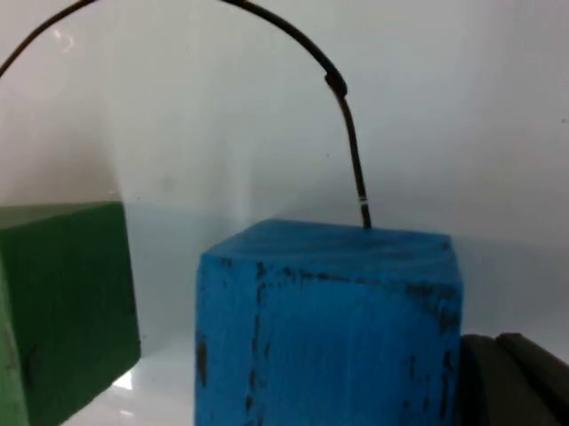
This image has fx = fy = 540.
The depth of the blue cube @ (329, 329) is 4 inches.
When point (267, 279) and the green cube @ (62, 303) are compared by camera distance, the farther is the green cube @ (62, 303).
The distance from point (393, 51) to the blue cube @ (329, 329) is 3 inches.
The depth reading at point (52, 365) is 5 inches.
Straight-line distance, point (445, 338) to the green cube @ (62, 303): 3 inches.
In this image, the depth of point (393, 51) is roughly 5 inches.
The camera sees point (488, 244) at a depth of 5 inches.
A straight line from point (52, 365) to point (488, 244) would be 4 inches long.
